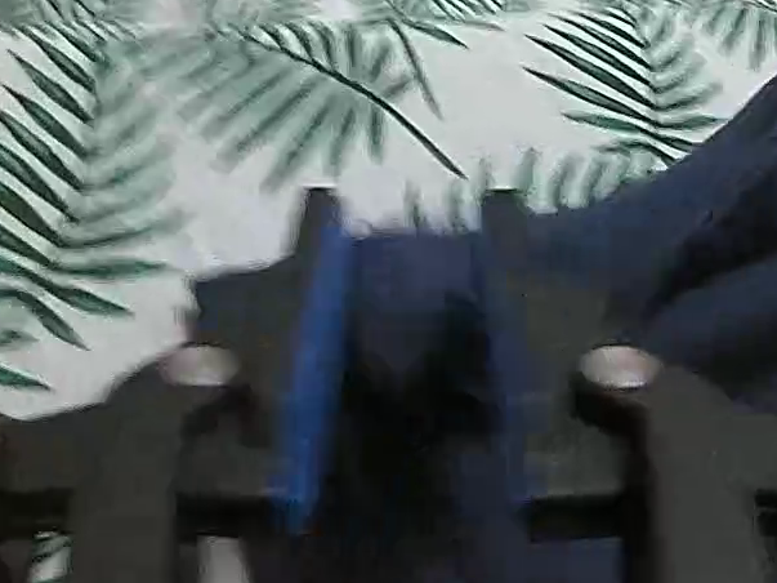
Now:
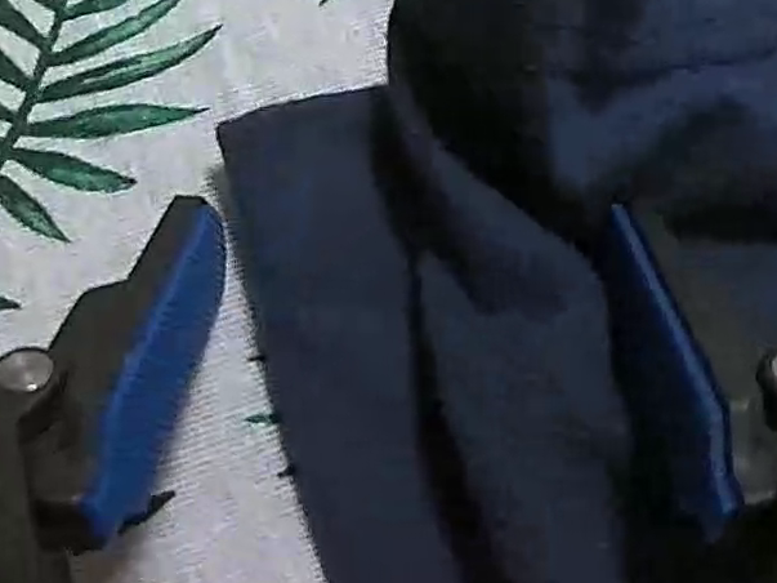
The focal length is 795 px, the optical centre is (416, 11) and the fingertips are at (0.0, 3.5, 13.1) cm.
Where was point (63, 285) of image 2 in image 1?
[82, 379]
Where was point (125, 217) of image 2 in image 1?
[125, 337]
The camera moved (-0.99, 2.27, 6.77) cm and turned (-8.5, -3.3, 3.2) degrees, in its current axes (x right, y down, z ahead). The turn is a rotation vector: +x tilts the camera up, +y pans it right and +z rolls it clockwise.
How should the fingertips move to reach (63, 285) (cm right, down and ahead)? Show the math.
Same point in image 1: (82, 379)
Lens distortion: too large to triangulate
Estimated depth ≈ 11.4 cm
Right of the camera ≈ -5.7 cm
Down from the camera ≈ 4.4 cm
From the fingertips = (right, down, depth) − fingertips = (-5.7, 4.4, 11.4) − (0.0, 3.5, 13.1) = (-5.7, 0.9, -1.7) cm
Would the fingertips close on that exact spot? no
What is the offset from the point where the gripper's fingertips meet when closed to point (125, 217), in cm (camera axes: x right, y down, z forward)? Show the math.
Same point in image 1: (125, 337)
Lens distortion: too large to triangulate
Estimated depth ≈ 12.3 cm
Right of the camera ≈ -4.9 cm
Down from the camera ≈ 3.4 cm
From the fingertips = (right, down, depth) − fingertips = (-4.9, 3.4, 12.3) − (0.0, 3.5, 13.1) = (-4.9, -0.1, -0.8) cm
Would the fingertips close on that exact spot? maybe
